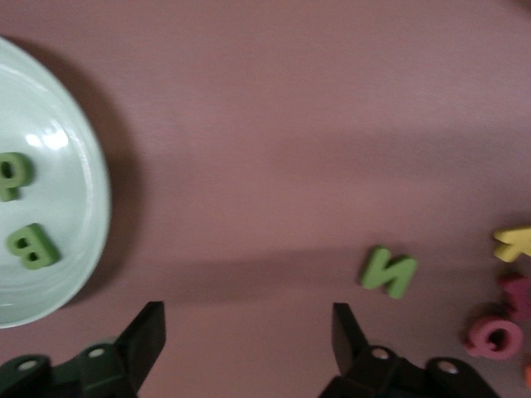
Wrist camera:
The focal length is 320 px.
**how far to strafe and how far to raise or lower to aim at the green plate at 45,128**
Move 14.0 cm left and 10.8 cm up to align with the green plate.

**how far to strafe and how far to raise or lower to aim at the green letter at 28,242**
Move 16.4 cm left and 2.7 cm up to align with the green letter at 28,242.

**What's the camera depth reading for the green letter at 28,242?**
Estimated at 23.2 cm.

